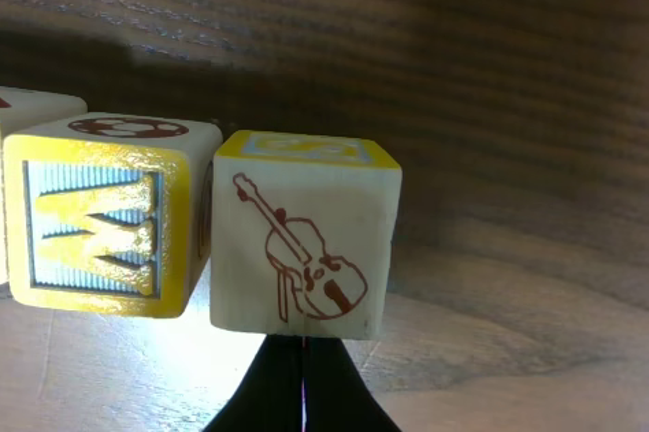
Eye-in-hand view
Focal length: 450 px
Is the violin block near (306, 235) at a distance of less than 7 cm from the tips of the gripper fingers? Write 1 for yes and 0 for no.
1

